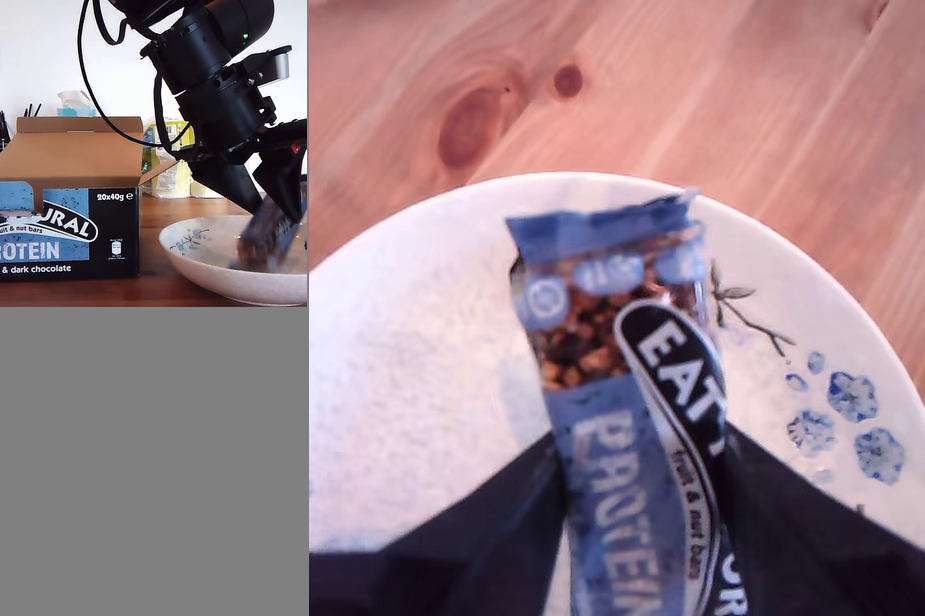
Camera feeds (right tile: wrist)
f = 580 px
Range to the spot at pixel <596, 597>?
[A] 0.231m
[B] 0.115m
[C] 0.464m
[B]
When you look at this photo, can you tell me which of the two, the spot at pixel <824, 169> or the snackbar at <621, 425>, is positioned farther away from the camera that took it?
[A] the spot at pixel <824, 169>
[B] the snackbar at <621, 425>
[A]
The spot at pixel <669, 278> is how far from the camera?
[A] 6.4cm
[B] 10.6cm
[B]
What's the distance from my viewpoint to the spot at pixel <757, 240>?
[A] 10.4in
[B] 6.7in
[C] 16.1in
[B]
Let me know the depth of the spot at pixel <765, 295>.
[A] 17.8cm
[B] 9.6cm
[A]
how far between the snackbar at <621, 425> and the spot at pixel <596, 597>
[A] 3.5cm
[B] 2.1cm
[A]
